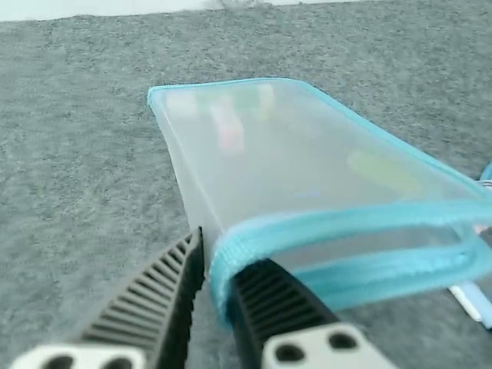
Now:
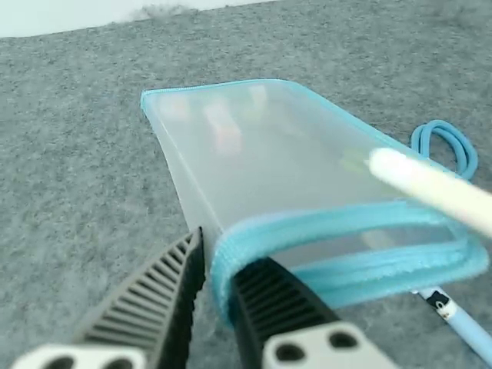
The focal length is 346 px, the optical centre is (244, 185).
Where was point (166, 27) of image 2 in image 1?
[239, 19]
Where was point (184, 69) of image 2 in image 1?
[254, 64]
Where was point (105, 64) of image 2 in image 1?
[178, 51]
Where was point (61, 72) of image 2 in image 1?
[136, 55]
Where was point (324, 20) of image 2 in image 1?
[401, 27]
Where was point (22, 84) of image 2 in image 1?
[99, 63]
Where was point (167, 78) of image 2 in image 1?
[237, 71]
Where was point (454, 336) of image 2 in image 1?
out of view
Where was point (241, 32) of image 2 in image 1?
[313, 31]
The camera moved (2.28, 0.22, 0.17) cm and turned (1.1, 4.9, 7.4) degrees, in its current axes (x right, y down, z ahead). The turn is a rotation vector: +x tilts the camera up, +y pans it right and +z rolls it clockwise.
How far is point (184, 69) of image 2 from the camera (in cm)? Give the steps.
Match in image 1: (254, 64)
Lens distortion: small
Without the rotation = (254, 64) rotated by (-1.1, -4.9, -7.4) degrees = (209, 73)
Parallax in x = 209 - 184 = 25 px
Pixels from centre = 209 - 244 = -35 px
Depth = (focal length × move right - pixels from centre × move ahead) / parallax = (346 × 2.28 - (-35) × 0.17) / 25 = (788.88 - (-5.95)) / 25 = 794.83 / 25 = 31.8 cm
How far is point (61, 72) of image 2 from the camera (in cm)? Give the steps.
Match in image 1: (136, 55)
Lens distortion: small
Without the rotation = (136, 55) rotated by (-1.1, -4.9, -7.4) degrees = (87, 76)
Parallax in x = 87 - 61 = 26 px
Pixels from centre = 87 - 244 = -157 px
Depth = (focal length × move right - pixels from centre × move ahead) / parallax = (346 × 2.28 - (-157) × 0.17) / 26 = (788.88 - (-26.69)) / 26 = 815.57 / 26 = 31.4 cm
